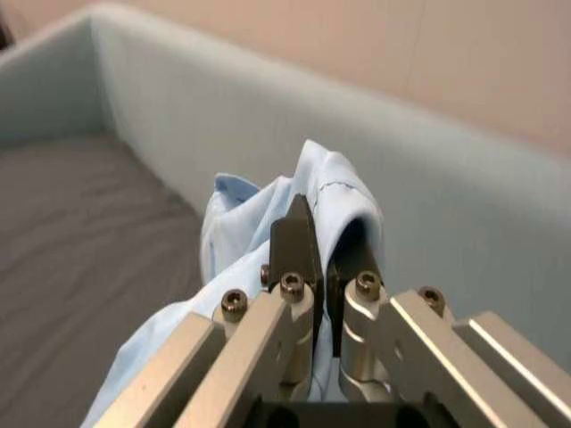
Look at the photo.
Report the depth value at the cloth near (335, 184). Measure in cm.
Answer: around 12.9 centimeters
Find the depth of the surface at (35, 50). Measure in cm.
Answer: around 96.0 centimeters
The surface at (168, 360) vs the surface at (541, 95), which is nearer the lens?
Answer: the surface at (168, 360)
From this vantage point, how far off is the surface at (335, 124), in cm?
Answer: around 52.5 centimeters
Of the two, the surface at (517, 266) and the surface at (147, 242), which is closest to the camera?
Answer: the surface at (517, 266)
